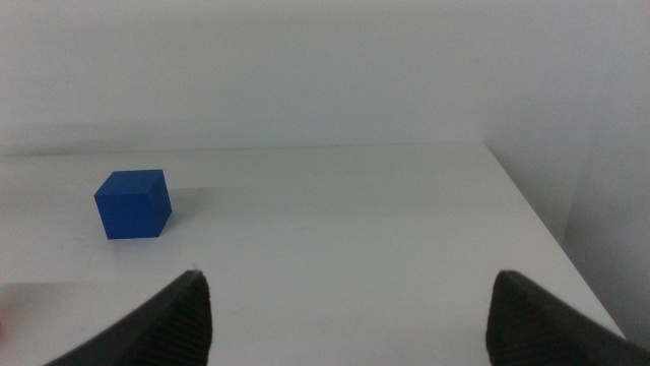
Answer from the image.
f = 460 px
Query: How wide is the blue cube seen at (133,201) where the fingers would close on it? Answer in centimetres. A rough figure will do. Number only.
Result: 7
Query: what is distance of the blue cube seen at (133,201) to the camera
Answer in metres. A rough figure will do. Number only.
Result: 0.43
